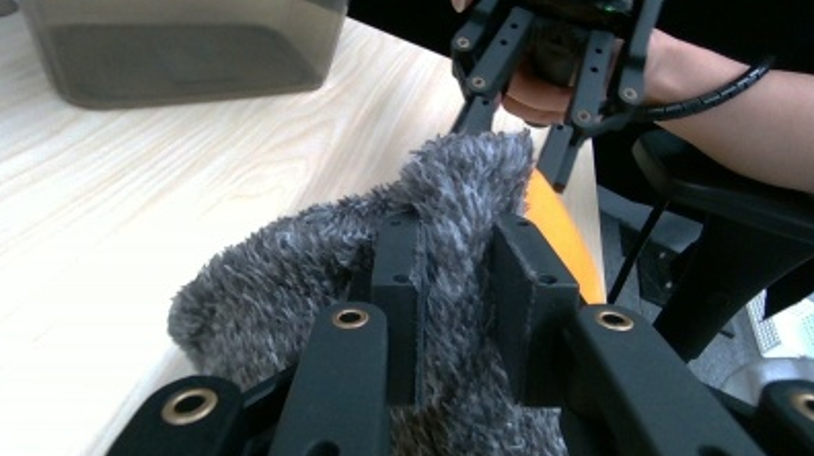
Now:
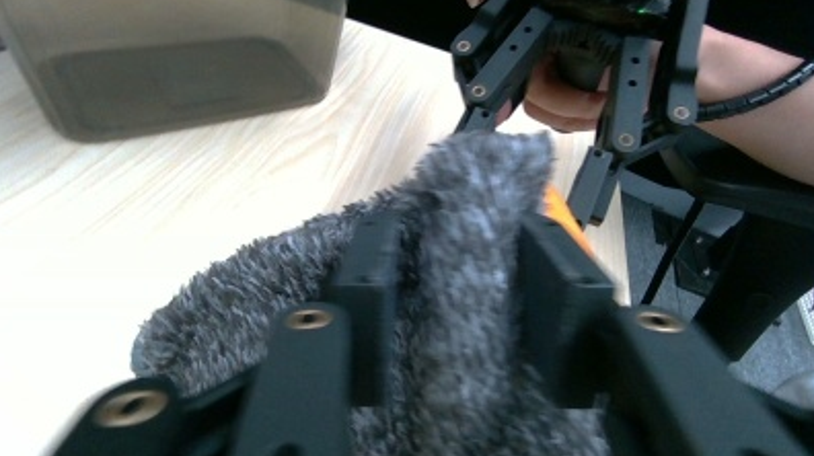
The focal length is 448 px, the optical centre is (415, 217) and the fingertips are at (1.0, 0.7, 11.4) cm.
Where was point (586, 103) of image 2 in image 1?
[558, 97]
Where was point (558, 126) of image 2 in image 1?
[535, 120]
